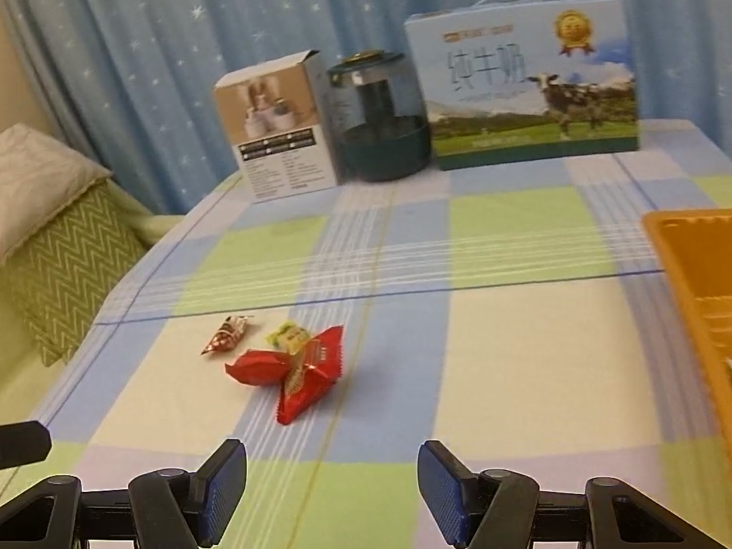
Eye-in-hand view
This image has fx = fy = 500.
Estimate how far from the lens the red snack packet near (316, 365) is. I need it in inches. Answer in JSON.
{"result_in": 13.2}
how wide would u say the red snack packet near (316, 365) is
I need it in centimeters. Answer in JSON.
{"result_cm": 3.3}
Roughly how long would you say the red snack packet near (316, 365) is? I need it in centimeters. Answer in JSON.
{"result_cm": 7.4}
